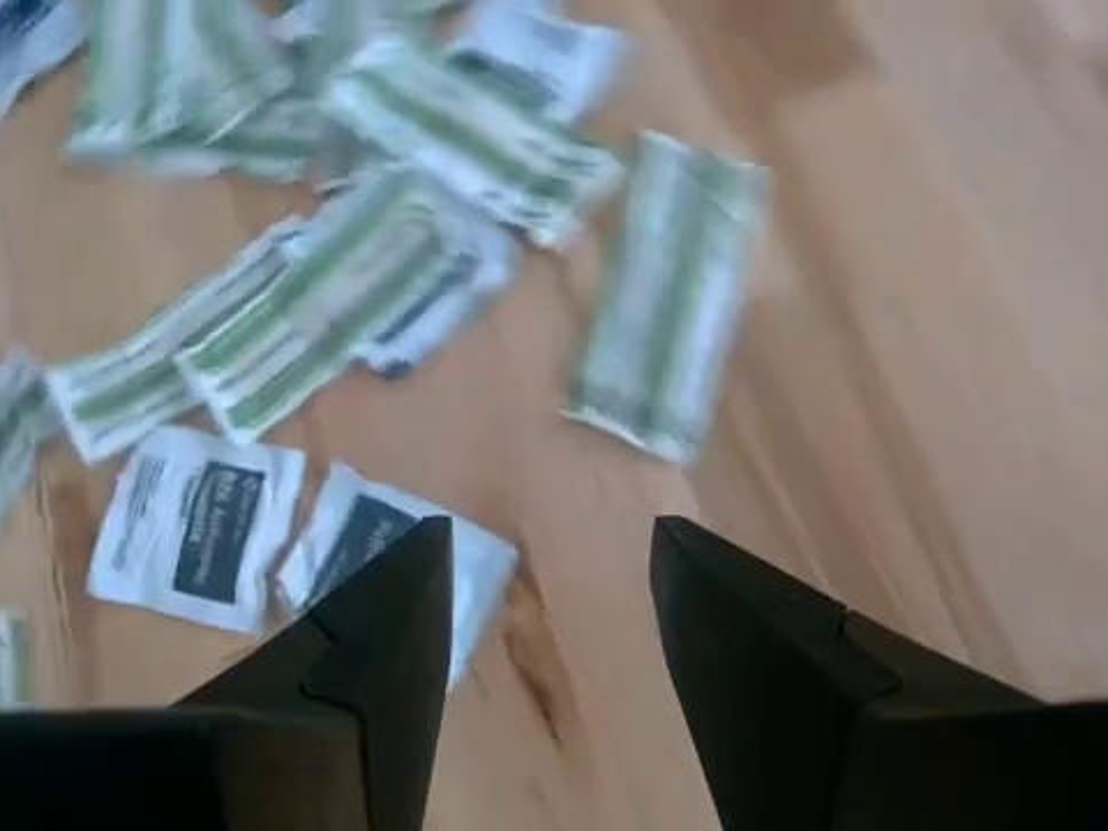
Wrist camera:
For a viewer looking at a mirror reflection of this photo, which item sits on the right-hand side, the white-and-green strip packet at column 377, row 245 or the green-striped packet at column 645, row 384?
The white-and-green strip packet
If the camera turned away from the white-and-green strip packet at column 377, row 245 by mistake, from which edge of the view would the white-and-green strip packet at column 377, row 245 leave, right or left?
Left
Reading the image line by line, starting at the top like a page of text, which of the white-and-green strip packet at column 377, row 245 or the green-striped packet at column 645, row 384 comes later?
The green-striped packet
